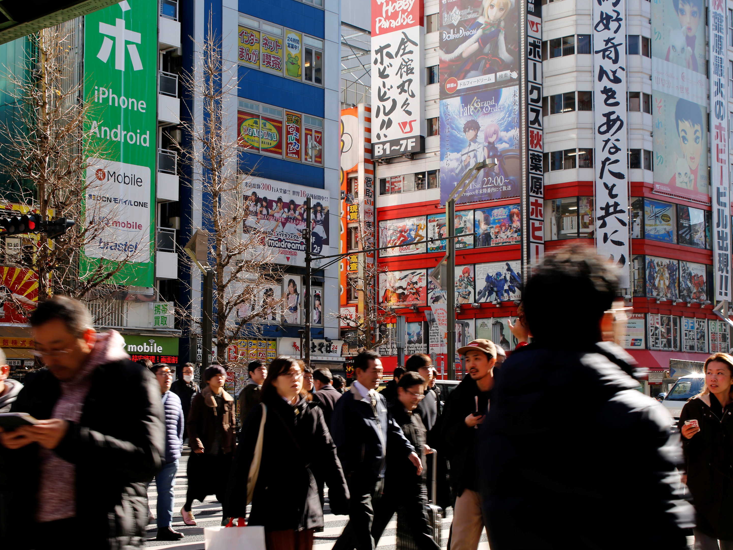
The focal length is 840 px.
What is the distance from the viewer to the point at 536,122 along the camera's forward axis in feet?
139

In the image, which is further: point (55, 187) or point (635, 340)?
point (635, 340)

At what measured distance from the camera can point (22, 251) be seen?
19355mm

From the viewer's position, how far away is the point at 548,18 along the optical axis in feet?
142

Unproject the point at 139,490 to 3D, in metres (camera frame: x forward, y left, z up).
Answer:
(3.32, 0.89, -0.85)

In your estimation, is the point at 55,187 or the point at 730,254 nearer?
the point at 55,187

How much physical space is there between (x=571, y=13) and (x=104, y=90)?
970 inches

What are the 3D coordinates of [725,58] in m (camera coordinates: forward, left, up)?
(47.16, -20.29, 12.27)

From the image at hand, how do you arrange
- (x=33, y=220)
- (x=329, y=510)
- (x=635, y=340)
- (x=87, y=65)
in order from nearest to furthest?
(x=329, y=510) → (x=33, y=220) → (x=87, y=65) → (x=635, y=340)

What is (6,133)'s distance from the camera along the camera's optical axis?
27.7 meters

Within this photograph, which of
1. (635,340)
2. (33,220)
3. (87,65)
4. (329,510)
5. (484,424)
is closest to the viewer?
(484,424)

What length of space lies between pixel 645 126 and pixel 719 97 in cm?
695

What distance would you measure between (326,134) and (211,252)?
464 inches

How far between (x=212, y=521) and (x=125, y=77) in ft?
75.0

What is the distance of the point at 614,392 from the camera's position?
209cm

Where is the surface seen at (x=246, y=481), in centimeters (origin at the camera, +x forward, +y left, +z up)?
(509, 72, -125)

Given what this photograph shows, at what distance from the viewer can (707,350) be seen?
4447 cm

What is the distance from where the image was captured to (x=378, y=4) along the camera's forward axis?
48082 millimetres

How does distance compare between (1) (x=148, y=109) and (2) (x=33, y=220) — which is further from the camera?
(1) (x=148, y=109)

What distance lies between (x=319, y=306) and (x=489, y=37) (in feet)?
58.3

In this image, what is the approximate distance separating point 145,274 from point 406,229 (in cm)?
2037

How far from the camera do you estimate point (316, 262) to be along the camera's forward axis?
35782 millimetres

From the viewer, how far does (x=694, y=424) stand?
526 centimetres
